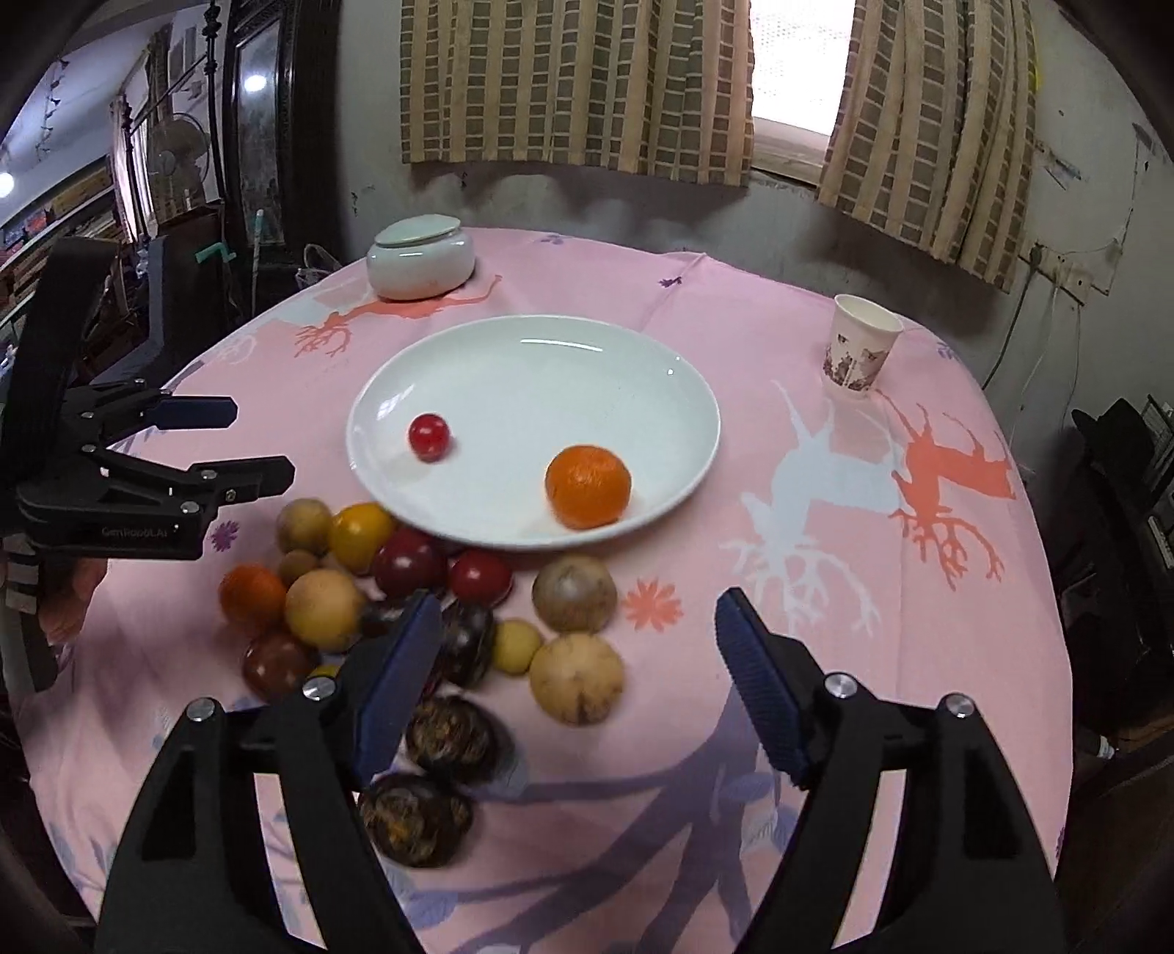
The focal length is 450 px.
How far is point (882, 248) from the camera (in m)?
0.742
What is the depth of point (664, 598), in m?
0.235
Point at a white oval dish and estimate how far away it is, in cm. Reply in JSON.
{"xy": [519, 389], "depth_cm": 35.0}
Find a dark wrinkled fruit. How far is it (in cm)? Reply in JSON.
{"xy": [450, 737], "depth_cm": 16.0}
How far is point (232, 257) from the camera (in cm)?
114.1
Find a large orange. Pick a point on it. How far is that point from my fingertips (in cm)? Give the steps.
Where the fingertips would meet: at (585, 604), depth ≈ 12.9 cm
Large orange: at (588, 481), depth ≈ 23.3 cm
Forward = object depth - fingertip depth = 23.3 - 12.9 = 10.4 cm
Right of the fingertips ≈ 0.3 cm
Down from the fingertips ≈ -3.5 cm
Distance = sqrt(forward^2 + right^2 + down^2) = sqrt(10.4^2 + 0.3^2 + (-3.5)^2) = 11.0 cm
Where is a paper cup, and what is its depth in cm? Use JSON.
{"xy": [866, 329], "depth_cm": 31.7}
